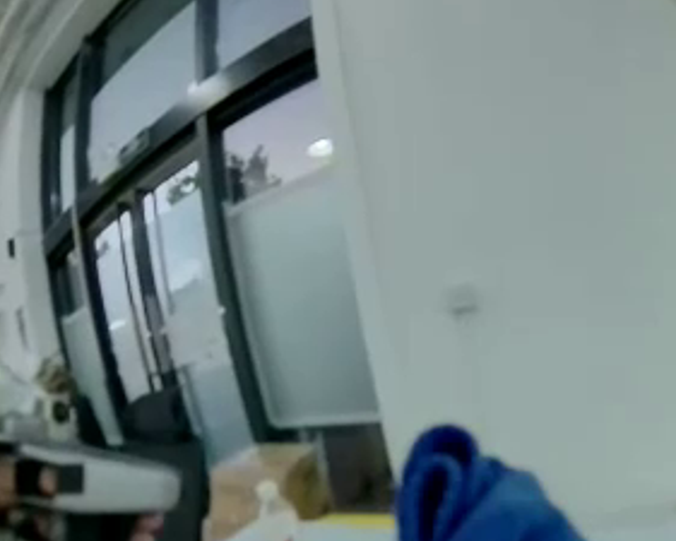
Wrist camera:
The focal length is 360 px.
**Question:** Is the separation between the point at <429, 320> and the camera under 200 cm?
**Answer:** yep

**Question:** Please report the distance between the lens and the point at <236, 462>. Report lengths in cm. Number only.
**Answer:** 159.9

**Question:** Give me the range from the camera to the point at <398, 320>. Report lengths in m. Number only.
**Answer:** 1.269

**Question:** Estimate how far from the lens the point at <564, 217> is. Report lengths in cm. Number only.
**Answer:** 99.4

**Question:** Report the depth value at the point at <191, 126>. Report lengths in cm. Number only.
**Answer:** 232.8

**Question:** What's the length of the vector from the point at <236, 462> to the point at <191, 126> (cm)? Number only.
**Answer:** 195.7

